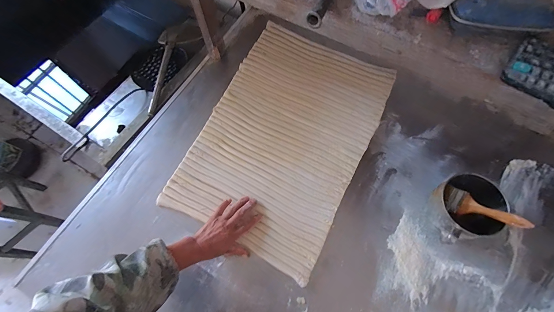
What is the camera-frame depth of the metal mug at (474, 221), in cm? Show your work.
Edges: (428, 205), (510, 206)
Physical size parallel to the image plane ≈ 19.8 cm
Size in the image = sqrt((510 - 428)^2 + (206 - 205)^2) = 82 px
Focal length ≈ 280 px
Depth = focal length * physical size / size in the image = 280 * 19.8 / 82 = 67.6 cm
